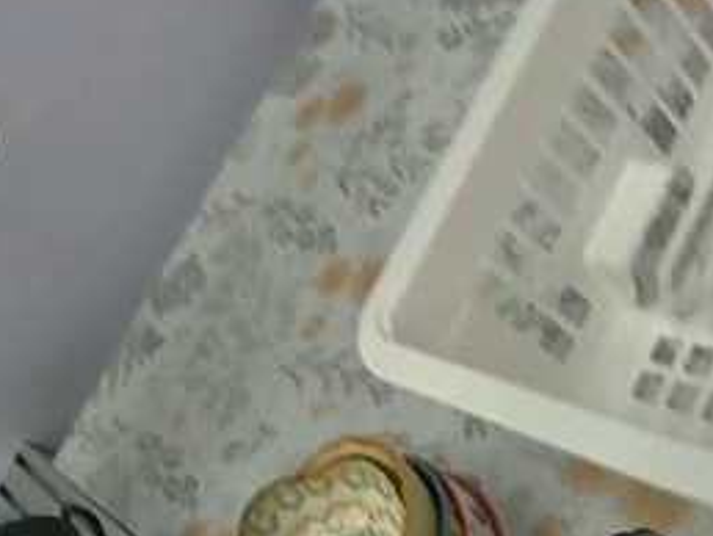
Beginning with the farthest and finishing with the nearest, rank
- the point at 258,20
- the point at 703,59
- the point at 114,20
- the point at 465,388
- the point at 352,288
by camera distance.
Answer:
the point at 258,20 → the point at 114,20 → the point at 352,288 → the point at 703,59 → the point at 465,388

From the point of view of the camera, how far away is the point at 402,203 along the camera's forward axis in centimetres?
74.5

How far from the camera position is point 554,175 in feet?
1.708

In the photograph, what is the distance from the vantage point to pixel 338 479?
20.55 inches

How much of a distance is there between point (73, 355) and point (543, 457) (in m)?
0.507

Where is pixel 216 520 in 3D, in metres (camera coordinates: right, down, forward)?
(-0.093, 0.169, 0.707)

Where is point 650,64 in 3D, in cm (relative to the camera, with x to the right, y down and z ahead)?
(14.8, -10.1, 56.5)

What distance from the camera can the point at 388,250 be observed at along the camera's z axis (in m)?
0.729

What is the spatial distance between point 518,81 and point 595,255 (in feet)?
0.317

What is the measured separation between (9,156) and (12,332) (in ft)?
0.484

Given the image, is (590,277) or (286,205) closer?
(590,277)

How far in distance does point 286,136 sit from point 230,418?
246mm

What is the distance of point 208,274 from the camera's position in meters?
0.855

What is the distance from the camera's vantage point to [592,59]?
525mm

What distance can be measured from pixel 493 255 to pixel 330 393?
22.5 cm

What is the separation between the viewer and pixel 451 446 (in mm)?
608

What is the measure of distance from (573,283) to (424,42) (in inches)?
13.16

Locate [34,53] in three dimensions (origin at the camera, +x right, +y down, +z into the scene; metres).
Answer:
(-0.255, -0.168, 0.862)

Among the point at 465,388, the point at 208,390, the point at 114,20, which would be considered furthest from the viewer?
the point at 114,20

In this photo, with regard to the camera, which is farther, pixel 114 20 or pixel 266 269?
pixel 114 20

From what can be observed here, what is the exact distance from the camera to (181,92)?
94.5 cm

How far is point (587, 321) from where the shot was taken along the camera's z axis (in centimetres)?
54.8

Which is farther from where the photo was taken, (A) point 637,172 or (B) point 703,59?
(B) point 703,59
